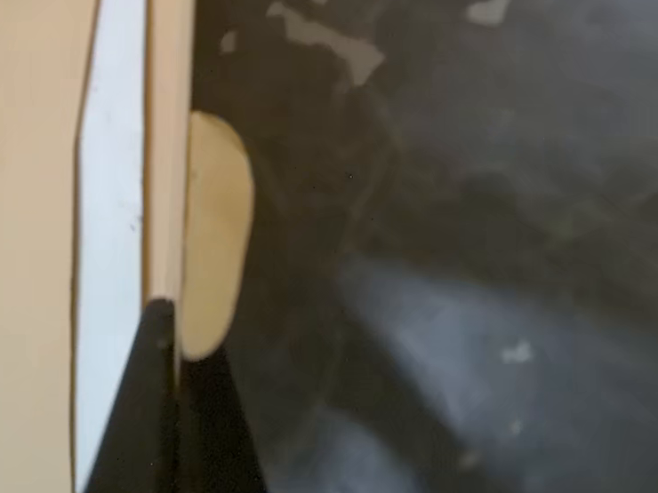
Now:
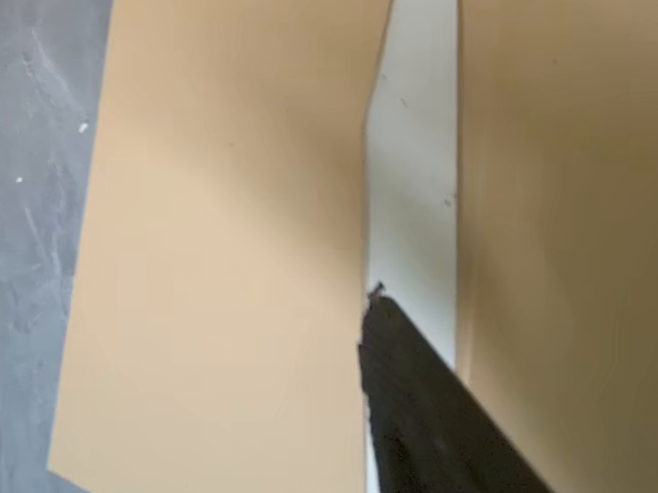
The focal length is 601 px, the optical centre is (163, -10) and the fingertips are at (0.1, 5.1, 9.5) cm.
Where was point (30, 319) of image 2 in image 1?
out of view
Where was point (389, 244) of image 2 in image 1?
[93, 279]
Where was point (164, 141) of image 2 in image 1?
out of view
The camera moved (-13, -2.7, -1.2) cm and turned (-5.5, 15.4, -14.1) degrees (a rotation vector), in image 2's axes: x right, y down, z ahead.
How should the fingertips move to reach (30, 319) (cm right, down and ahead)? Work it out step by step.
Same point in image 1: out of view, so can't triangulate
Estimated depth ≈ 19.1 cm
Right of the camera ≈ -4.3 cm
Down from the camera ≈ 9.8 cm
Offset = (right, down, depth) − fingertips = (-4.3, 9.8, 19.1) − (0.1, 5.1, 9.5) = (-4.4, 4.7, 9.6) cm
Between the fingers? no
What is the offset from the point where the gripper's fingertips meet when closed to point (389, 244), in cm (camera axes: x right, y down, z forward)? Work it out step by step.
Same point in image 1: (93, 279)
Lens distortion: small
Without the rotation = (93, 279) rotated by (5.5, -15.4, 14.1) degrees = (-139, 185)
Disparity in x = -139 − 389 = -528 px
Pixels from centre = -139 − 163 = -302 px
Depth = (focal length × move right − pixels from centre × move ahead) / disparity = (601 × (-13) − (-302) × (-1.2)) / (-528) = (-7813 − 362.4) / (-528) = -8175.4 / (-528) = 15.5 cm
Right of the camera ≈ 5.8 cm
Down from the camera ≈ 6.1 cm
Offset = (right, down, depth) − fingertips = (5.8, 6.1, 15.5) − (0.1, 5.1, 9.5) = (5.7, 1.0, 6.0) cm
Between the fingers? no
